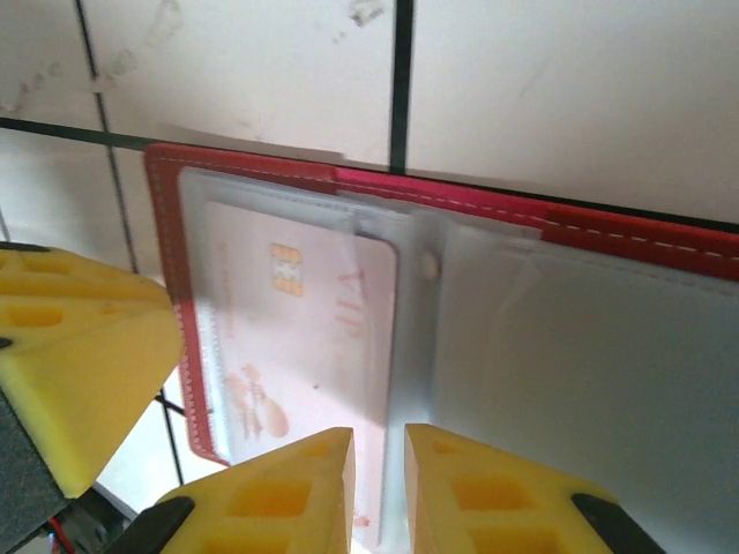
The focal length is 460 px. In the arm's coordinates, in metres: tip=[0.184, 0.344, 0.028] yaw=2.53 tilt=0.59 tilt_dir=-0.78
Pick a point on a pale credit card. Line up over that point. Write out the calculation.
Pale credit card: pixel (304, 293)
Going straight down, the gripper lands at: (400, 426)
Offset right in the picture ≈ -0.024 m
Offset up in the picture ≈ 0.027 m
Picture right, in the arm's axes = (cos(yaw), sin(yaw)) = (cos(2.53), sin(2.53)) = (-0.819, 0.574)
Picture up, in the arm's axes = (-sin(yaw), cos(yaw)) = (-0.574, -0.819)
Move = offset right * picture right + offset up * picture up = -0.024 * (-0.819, 0.574) + 0.027 * (-0.574, -0.819) = (0.004, -0.036) m
New position = tip + move = (0.184, 0.344) + (0.004, -0.036) = (0.188, 0.308) m
Length of the move = sqrt(0.004^2 + (-0.036)^2) = 0.036 m
Lined up already (within 0.02 m)? 0.036 >= 0.02, so no
